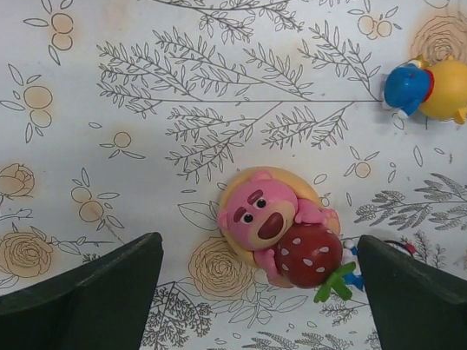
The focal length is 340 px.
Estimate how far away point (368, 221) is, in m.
0.204
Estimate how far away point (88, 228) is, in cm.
18.1
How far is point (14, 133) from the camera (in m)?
0.166
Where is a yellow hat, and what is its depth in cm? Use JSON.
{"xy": [451, 88], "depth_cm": 16.5}
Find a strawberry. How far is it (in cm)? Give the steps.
Position in the image: (310, 257)
Endpoints: (286, 277), (330, 230)
Size in pixels = sqrt((330 - 286)^2 + (277 - 230)^2) = 64 px
Real size: about 2.9 cm
Depth = focal length * real size / size in pixels = 340 * 2.9 / 64 = 15.4 cm
